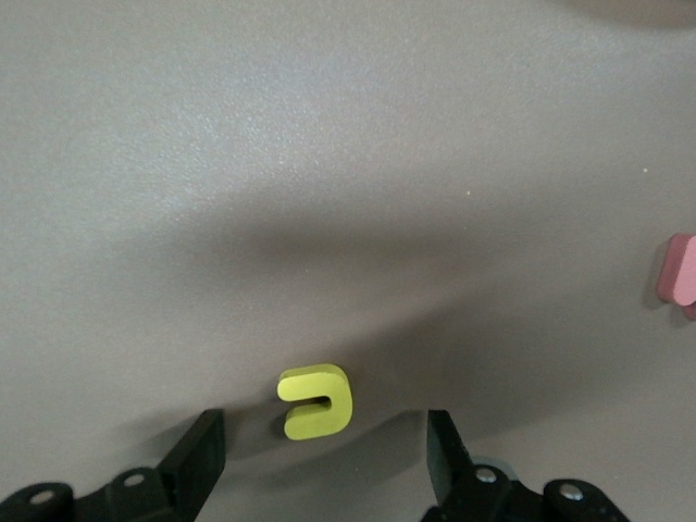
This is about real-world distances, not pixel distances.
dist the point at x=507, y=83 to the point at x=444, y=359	97 mm
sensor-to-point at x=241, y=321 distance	142 mm
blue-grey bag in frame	0
